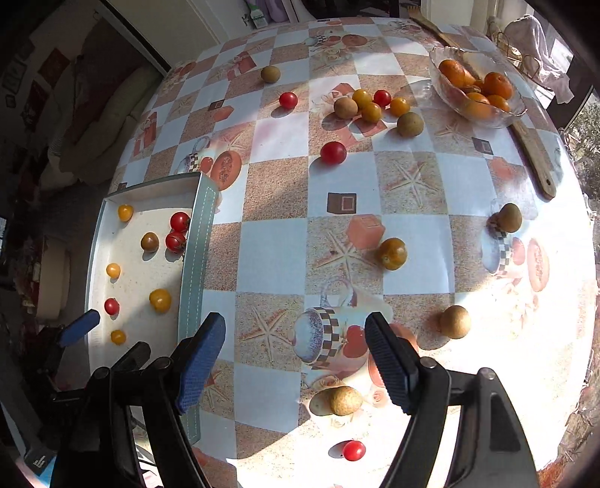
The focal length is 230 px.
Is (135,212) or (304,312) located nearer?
(304,312)

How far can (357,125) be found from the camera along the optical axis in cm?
20.4

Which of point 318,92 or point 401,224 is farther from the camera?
point 318,92

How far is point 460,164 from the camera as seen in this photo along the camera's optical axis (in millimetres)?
168

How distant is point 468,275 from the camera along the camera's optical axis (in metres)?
0.151

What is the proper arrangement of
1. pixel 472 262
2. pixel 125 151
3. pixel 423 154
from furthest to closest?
pixel 125 151 > pixel 423 154 > pixel 472 262

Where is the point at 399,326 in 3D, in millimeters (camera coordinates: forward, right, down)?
(161, 82, 54)

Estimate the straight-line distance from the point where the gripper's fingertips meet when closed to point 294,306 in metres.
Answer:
0.058

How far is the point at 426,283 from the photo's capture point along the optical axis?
161 mm

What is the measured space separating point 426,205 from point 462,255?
0.053 metres

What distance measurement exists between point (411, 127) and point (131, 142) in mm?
452

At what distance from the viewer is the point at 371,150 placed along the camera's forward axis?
0.195 m

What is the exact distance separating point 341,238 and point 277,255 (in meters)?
0.057

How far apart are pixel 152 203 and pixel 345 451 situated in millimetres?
349

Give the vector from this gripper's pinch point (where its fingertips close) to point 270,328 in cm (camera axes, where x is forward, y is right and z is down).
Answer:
(6.0, -2.1, 2.5)

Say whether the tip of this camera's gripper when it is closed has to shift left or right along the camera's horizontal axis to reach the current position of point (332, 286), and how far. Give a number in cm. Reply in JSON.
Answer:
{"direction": "right", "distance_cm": 3.0}

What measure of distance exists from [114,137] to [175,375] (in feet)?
3.970

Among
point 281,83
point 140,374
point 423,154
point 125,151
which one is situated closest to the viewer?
point 140,374

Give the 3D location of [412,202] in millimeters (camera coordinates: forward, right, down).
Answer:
(176, 101, -46)

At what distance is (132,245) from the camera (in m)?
0.254

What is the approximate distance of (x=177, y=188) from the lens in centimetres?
23.4

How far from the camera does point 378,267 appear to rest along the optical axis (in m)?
0.175

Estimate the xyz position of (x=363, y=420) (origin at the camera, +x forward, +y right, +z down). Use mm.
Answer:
(152, 58, 137)

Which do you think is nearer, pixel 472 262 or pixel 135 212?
pixel 472 262

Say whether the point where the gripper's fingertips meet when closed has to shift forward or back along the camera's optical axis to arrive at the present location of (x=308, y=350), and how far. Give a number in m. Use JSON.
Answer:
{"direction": "forward", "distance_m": 0.048}

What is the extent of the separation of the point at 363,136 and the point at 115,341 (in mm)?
374

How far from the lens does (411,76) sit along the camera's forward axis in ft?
0.650
